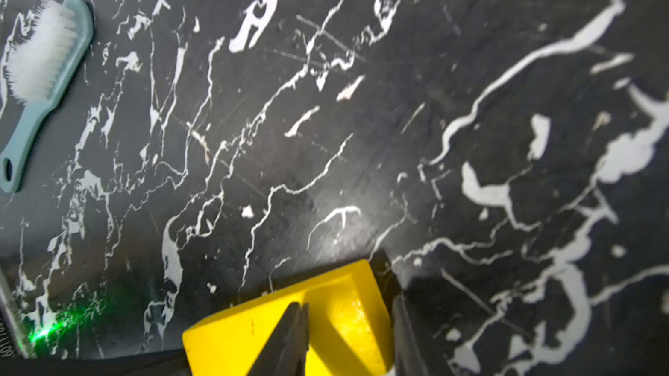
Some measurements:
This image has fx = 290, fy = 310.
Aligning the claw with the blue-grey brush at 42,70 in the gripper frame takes 0.18 m left and 0.05 m up.
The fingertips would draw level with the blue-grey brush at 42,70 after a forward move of 0.11 m.
